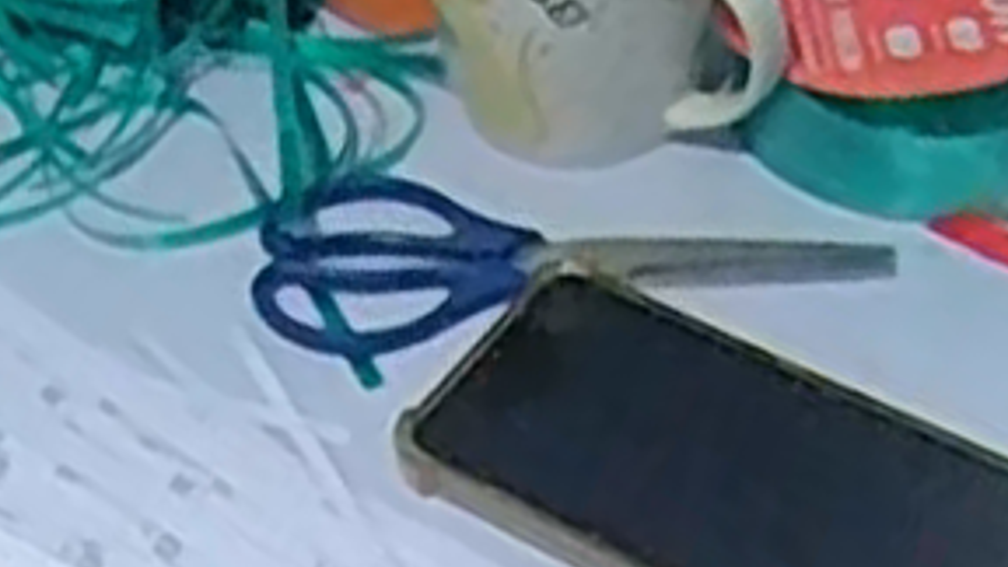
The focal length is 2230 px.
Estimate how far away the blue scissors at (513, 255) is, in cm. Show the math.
Edge pixels: (259, 267), (896, 267)
Actual span parallel to the image plane ≈ 17.8 cm
Span in pixels = 896 - 259 = 637 px
Depth = focal length * actual span / span in pixels = 2230 * 17.8 / 637 = 62.3 cm
